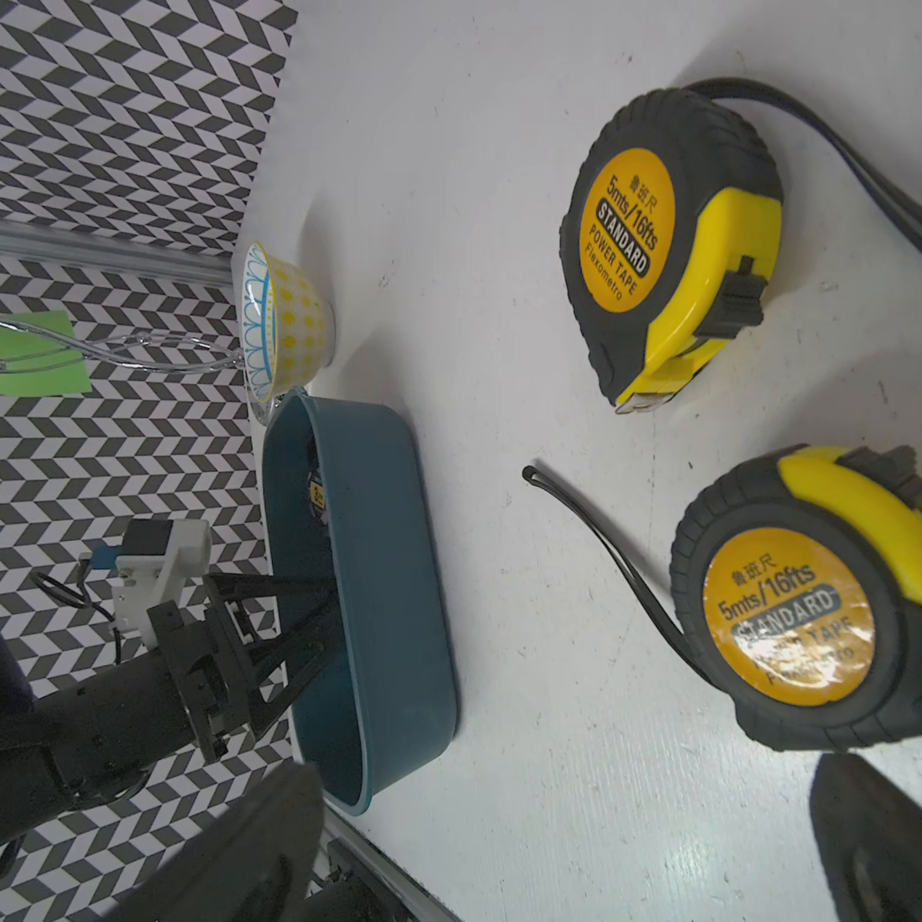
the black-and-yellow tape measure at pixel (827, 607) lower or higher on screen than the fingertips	Higher.
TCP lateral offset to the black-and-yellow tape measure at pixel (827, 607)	Right by 6.1 centimeters.
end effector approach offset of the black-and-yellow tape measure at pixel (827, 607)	2.8 centimeters.
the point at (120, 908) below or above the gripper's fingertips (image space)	Below.
